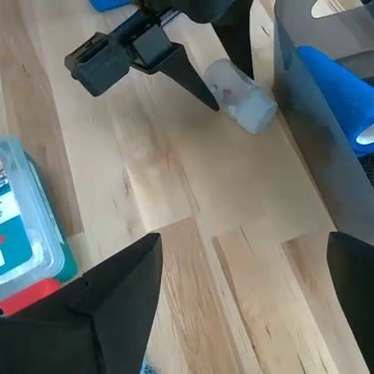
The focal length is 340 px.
**Question:** Could you estimate how far the grey tray at [338, 197] is from the fingertips of the gripper?
1) 8.4 in
2) 5.7 in
3) 3.8 in
4) 2.6 in
**Answer:** 2) 5.7 in

**Question:** Could you estimate how far the blue roll at [347, 99] is from the fingertips of the gripper?
1) 3.2 in
2) 1.8 in
3) 10.6 in
4) 5.8 in
**Answer:** 4) 5.8 in

